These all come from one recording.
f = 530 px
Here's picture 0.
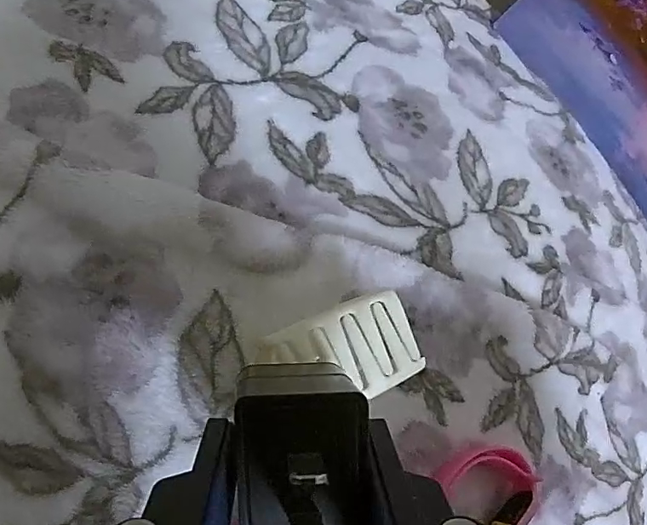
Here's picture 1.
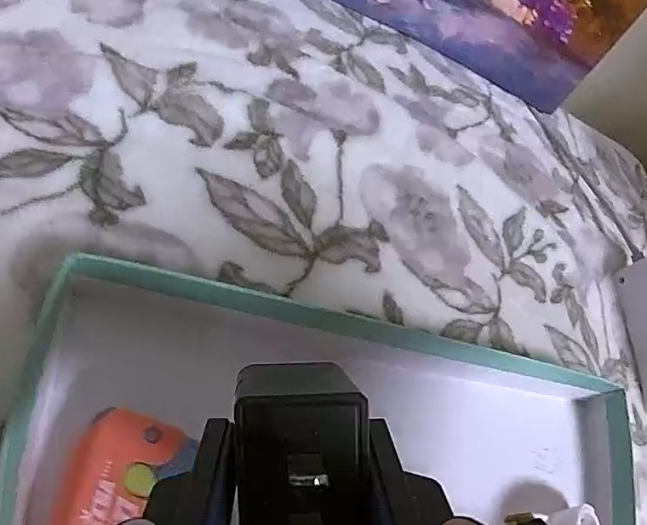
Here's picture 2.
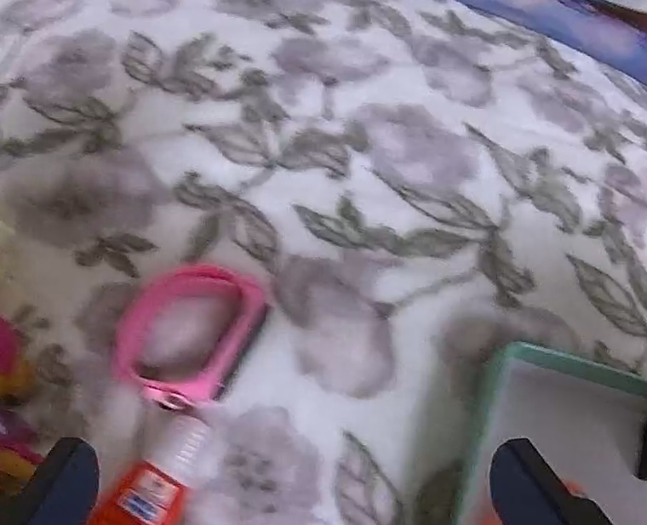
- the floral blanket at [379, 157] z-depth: 25.8cm
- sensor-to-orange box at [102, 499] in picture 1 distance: 13.2cm
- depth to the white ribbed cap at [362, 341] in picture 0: 16.3cm
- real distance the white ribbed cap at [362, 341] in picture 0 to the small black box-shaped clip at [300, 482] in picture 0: 6.6cm
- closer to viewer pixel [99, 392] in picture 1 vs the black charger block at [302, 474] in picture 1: The black charger block at [302, 474] in picture 1
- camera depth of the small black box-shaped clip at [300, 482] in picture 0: 10.3cm
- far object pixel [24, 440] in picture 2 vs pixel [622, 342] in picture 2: Pixel [622, 342] in picture 2
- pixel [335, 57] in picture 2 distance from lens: 29.6cm
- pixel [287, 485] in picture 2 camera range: 18.9cm
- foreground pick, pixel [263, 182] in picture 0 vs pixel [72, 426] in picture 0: Pixel [72, 426] in picture 0
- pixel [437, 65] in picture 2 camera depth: 30.3cm
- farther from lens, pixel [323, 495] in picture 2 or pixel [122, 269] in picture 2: Pixel [122, 269] in picture 2
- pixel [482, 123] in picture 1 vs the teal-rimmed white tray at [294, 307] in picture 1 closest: The teal-rimmed white tray at [294, 307] in picture 1
